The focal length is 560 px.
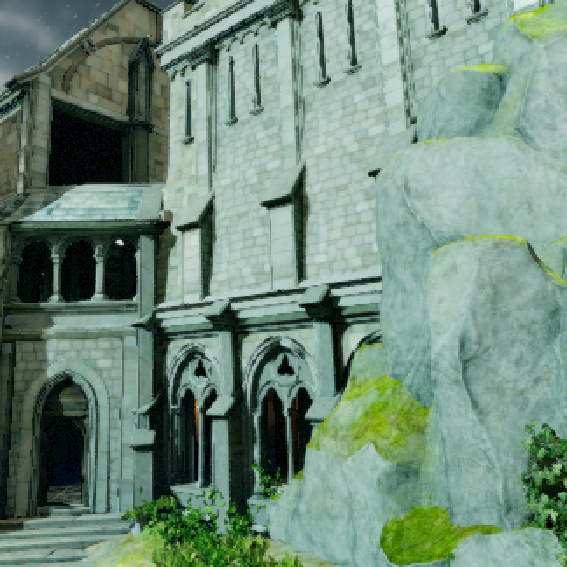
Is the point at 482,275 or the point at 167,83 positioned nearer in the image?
the point at 482,275

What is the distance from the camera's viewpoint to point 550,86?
31.5 ft

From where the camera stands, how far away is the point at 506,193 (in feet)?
31.1

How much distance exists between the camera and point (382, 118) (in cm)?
1320

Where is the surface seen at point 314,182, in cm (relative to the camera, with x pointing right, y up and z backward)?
(77, 263, -1424)

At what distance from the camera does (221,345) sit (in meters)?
15.3

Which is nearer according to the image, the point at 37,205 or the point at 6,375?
the point at 6,375

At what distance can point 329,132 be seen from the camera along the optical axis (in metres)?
14.2

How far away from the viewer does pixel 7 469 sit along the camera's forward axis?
1649 cm

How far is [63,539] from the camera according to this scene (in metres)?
15.2

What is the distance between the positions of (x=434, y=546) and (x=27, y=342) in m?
13.2

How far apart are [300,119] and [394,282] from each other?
5.97 m

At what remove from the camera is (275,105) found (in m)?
15.6

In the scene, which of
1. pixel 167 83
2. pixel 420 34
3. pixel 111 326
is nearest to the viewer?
pixel 420 34

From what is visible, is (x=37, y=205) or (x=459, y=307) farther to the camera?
(x=37, y=205)

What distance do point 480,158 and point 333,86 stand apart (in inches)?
229

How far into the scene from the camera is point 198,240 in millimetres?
16123

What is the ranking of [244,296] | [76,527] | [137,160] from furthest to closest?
[137,160] → [76,527] → [244,296]

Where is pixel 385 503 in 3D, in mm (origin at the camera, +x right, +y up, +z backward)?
(1699, -3629, -9773)

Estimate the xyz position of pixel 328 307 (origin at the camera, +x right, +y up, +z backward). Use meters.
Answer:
(1.01, -0.49, -12.97)

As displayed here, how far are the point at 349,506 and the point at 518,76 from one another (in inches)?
332

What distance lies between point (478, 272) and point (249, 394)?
27.1 feet

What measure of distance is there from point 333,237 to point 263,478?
20.8 feet
